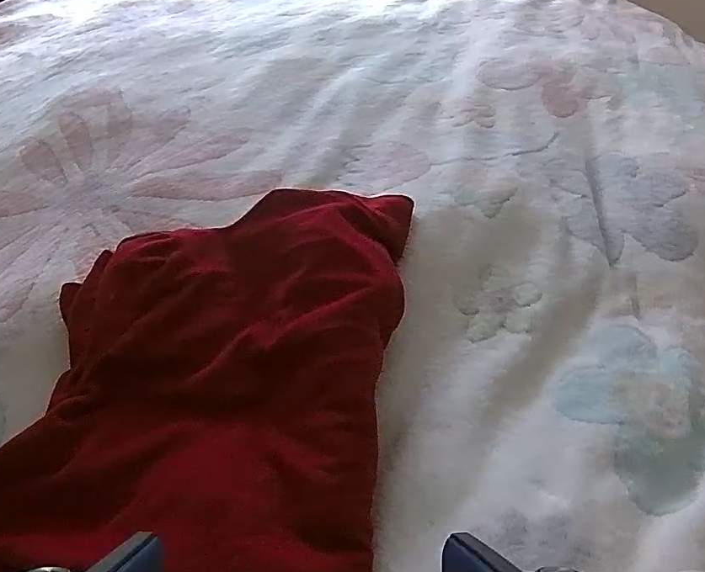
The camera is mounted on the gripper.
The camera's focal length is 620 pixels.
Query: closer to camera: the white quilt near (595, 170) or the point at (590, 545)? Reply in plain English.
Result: Of the white quilt near (595, 170) and the point at (590, 545), the lower depth value goes to the point at (590, 545).
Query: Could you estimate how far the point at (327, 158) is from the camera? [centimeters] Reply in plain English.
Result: The z-distance from the camera to the point at (327, 158) is 59.8 centimeters.
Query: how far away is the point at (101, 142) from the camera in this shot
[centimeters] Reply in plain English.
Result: The point at (101, 142) has a depth from the camera of 64.2 centimeters.
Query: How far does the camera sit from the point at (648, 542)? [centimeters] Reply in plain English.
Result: From the viewpoint of this photo, the point at (648, 542) is 26.0 centimeters away.
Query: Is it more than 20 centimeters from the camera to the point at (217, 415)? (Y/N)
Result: Y
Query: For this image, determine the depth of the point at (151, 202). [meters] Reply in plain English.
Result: The point at (151, 202) appears at a camera distance of 0.545 meters.
